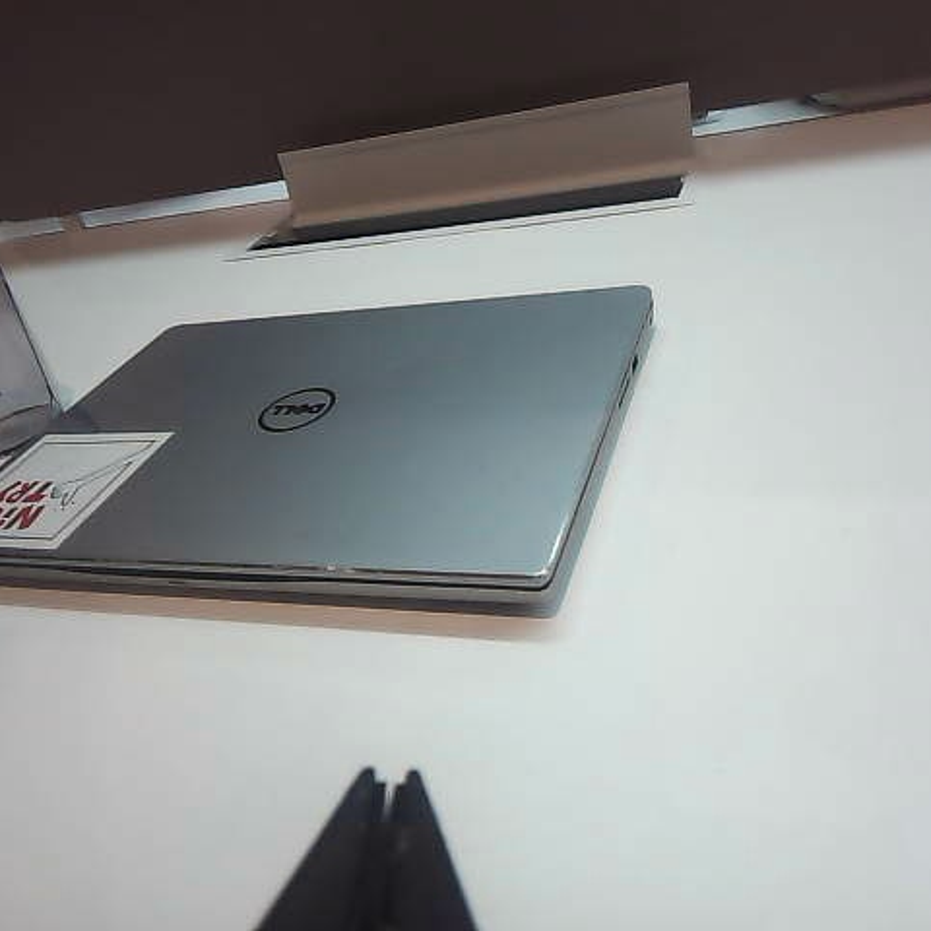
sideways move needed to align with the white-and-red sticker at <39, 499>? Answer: 8.1 in left, approximately.
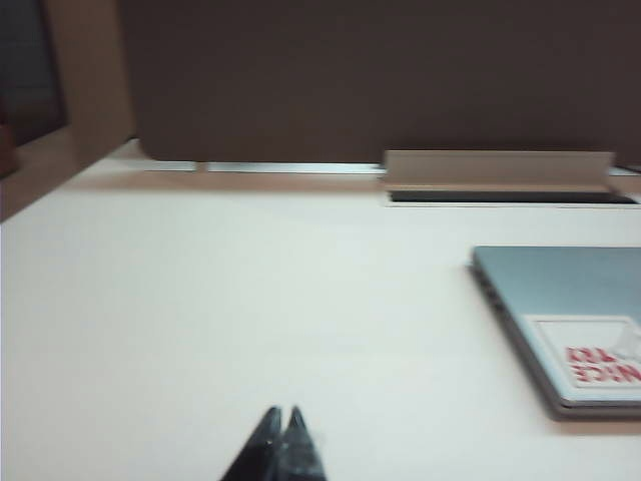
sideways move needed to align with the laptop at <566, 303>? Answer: 8.5 in right, approximately.
